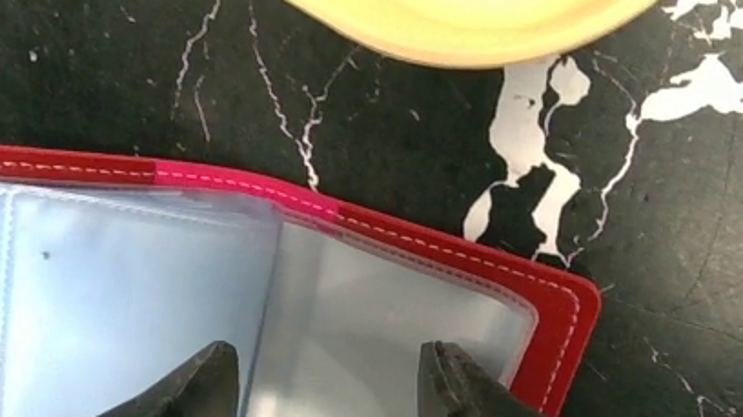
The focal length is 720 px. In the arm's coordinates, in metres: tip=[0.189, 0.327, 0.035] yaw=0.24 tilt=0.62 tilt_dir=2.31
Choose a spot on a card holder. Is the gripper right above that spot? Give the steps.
Card holder: pixel (357, 286)
Where the gripper would land: (349, 327)
Error right in the picture ~ 0.001 m
Error up in the picture ~ 0.010 m
Picture right, in the arm's axes = (cos(yaw), sin(yaw)) = (cos(0.24), sin(0.24)) = (0.971, 0.238)
Picture up, in the arm's axes = (-sin(yaw), cos(yaw)) = (-0.238, 0.971)
Move = error right * picture right + error up * picture up = 0.001 * (0.971, 0.238) + 0.010 * (-0.238, 0.971) = (-0.001, 0.010) m
Target = tip + move = (0.189, 0.327) + (-0.001, 0.010) = (0.188, 0.337) m
Length of the move = sqrt((-0.001)**2 + 0.010**2) = 0.010 m
Lined up (within 0.02 m)? 0.010 < 0.02, so yes
